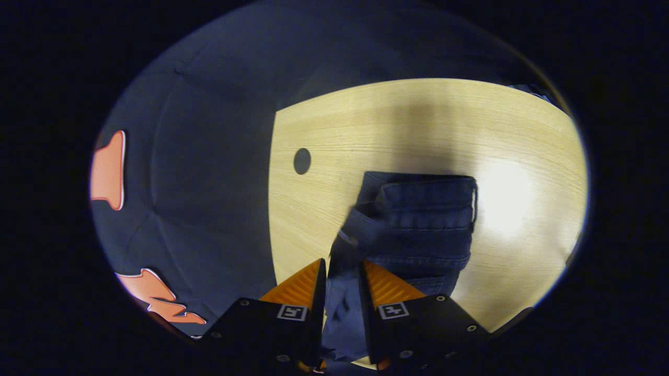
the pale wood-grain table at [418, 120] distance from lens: 18.2 centimetres
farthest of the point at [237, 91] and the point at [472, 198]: the point at [237, 91]
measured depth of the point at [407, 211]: 16.9 centimetres
